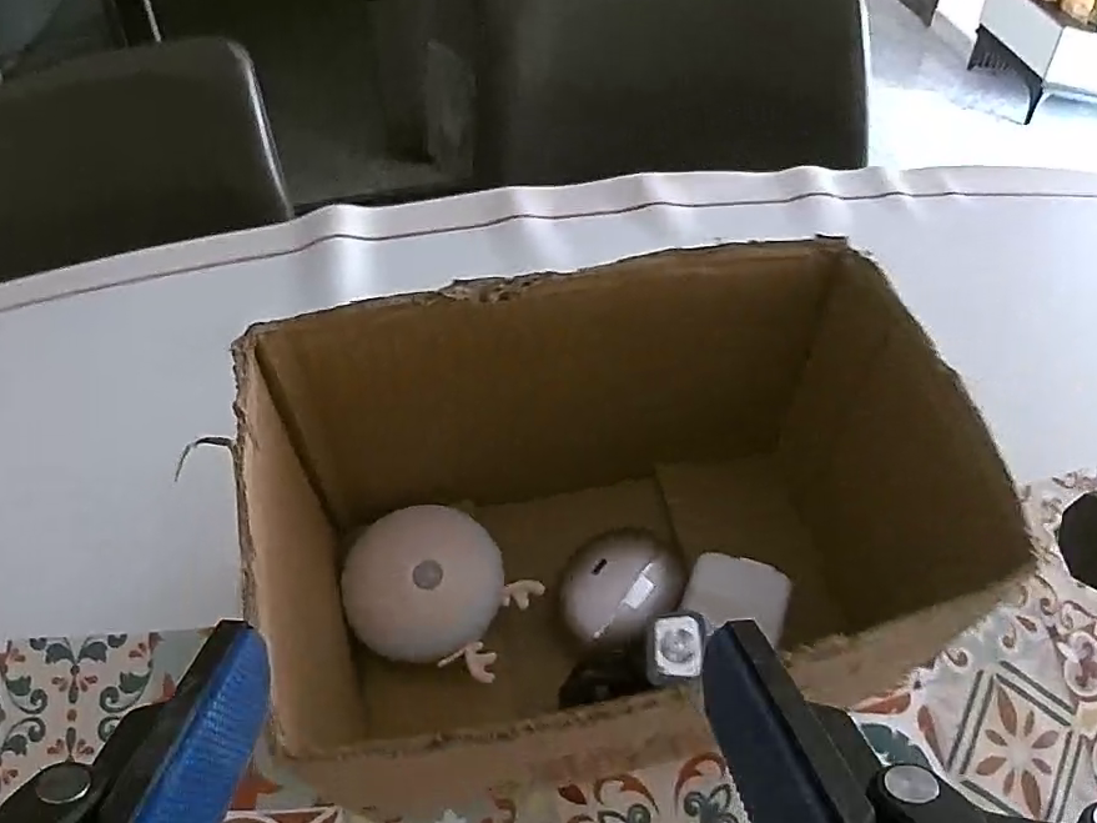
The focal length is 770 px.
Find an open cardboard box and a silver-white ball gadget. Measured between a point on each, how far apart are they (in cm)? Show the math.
Open cardboard box: pixel (906, 386), depth ≈ 25.1 cm
Silver-white ball gadget: pixel (615, 586), depth ≈ 31.7 cm
Gap across the image ≈ 12.8 cm
Depth gap = 31.7 - 25.1 = 6.6 cm
Total distance = √(gap across the image² + depth gap²) = √(12.8² + 6.6²) = 14.4 cm
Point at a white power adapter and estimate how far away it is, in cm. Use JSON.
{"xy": [734, 596], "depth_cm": 30.1}
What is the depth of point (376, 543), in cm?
32.3
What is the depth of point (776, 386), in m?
0.330
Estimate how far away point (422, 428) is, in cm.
30.7
